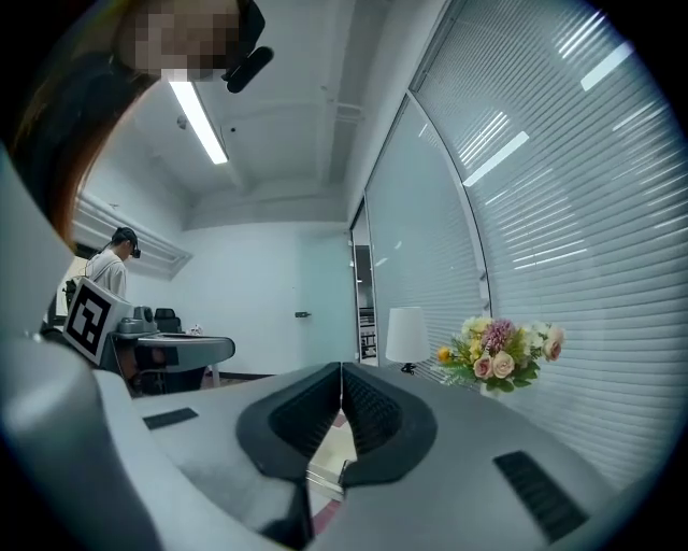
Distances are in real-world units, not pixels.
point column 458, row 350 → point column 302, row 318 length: 86.4 in
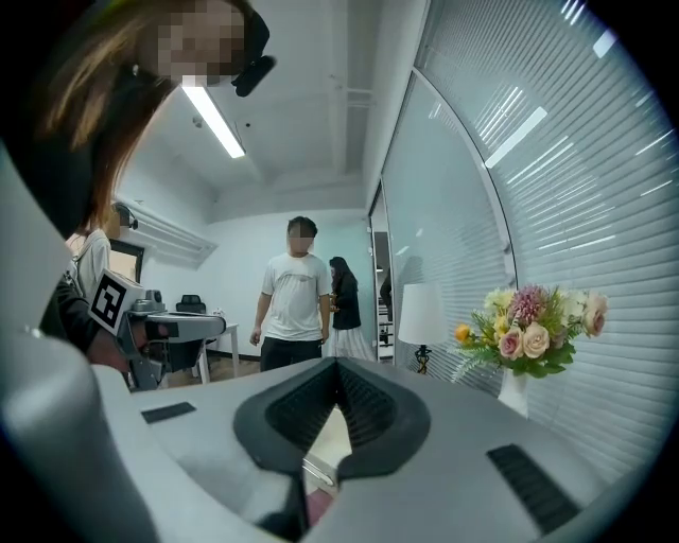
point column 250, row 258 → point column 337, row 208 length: 66.8 in
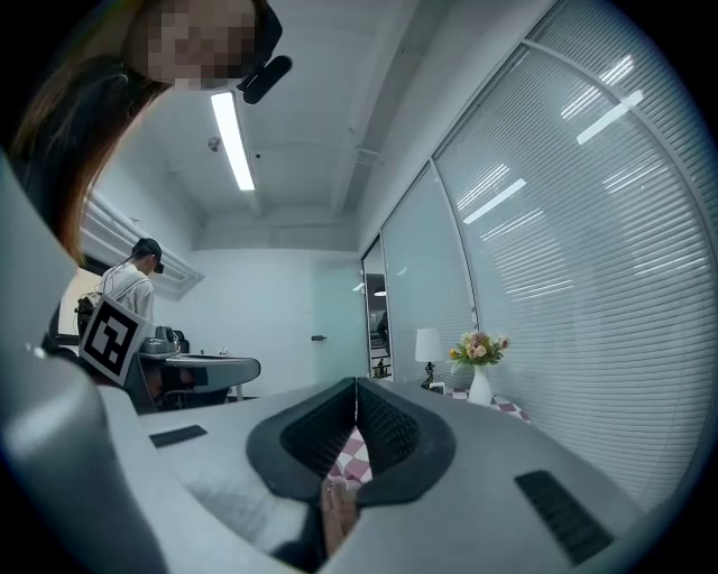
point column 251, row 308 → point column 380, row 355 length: 89.6 in
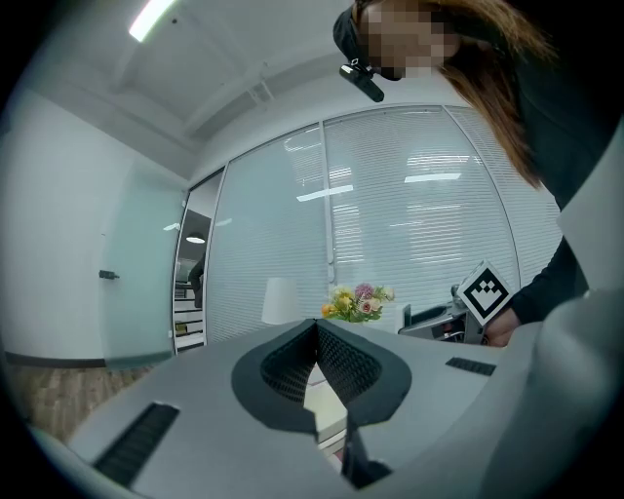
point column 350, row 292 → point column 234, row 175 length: 59.9 in
